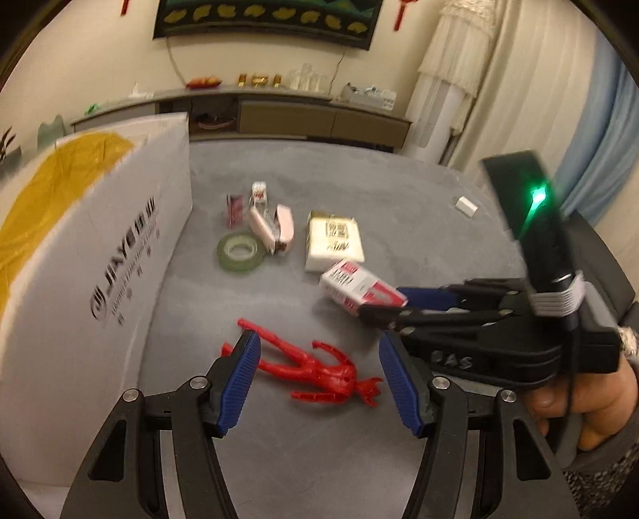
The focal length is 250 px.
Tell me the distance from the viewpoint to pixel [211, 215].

Approx. 299 millimetres

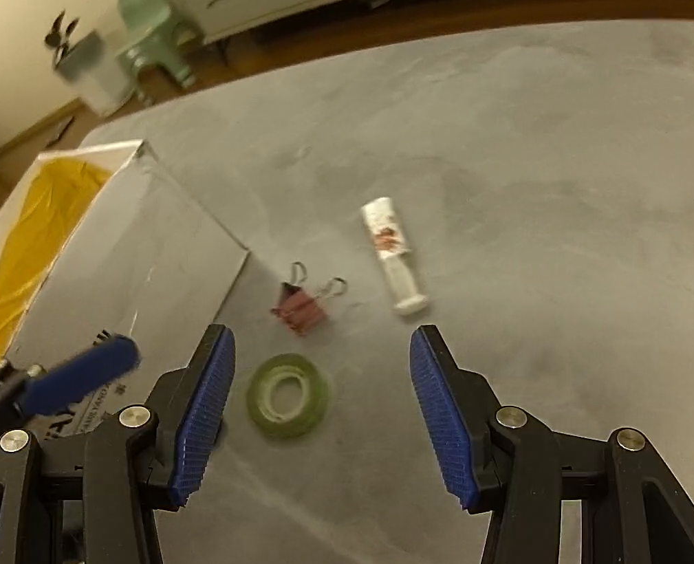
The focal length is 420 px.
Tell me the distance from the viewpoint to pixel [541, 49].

Approx. 293 millimetres

